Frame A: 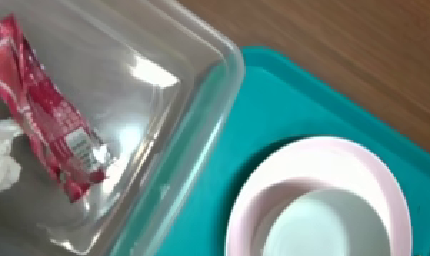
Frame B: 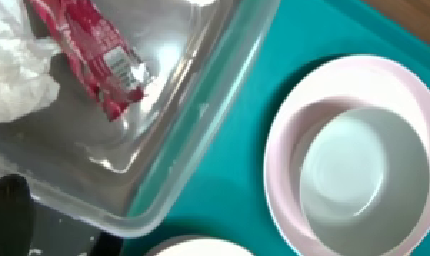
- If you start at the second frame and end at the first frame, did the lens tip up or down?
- Up.
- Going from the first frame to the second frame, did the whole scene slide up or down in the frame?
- Up.
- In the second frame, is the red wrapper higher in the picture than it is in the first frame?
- Yes.
